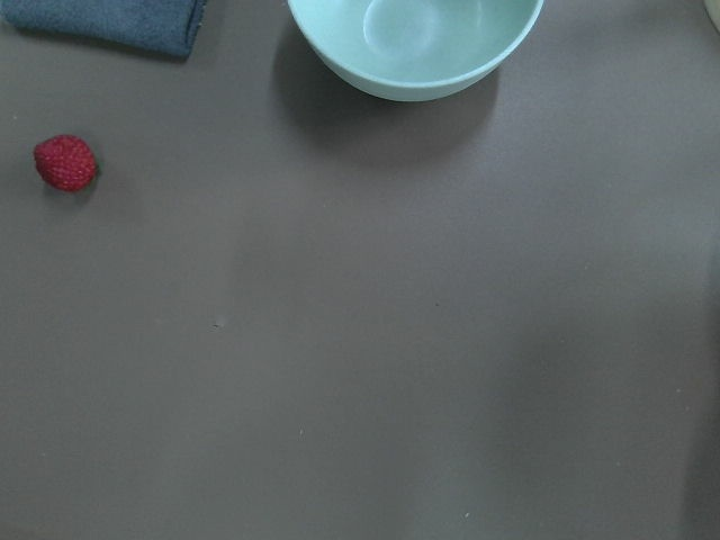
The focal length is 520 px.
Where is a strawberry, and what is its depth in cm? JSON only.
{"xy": [65, 165], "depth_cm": 28.8}
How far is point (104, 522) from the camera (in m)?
0.285
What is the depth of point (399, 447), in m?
0.287
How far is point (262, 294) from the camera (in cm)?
30.0
